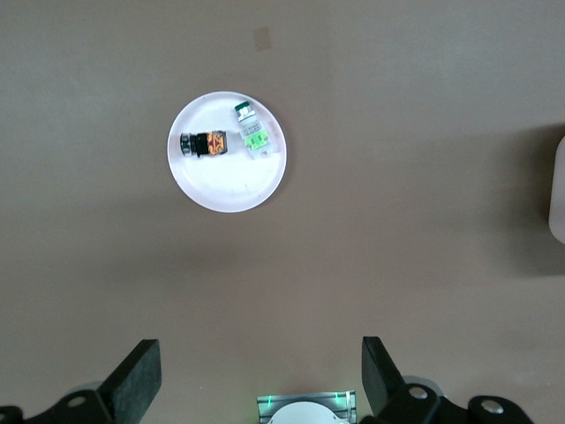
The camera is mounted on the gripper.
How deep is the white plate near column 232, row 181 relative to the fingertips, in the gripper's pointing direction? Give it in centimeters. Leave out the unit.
39.9
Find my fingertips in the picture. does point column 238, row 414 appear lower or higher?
lower
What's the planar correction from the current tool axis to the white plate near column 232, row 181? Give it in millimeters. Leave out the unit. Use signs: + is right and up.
-76, 83
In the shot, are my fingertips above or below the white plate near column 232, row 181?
below
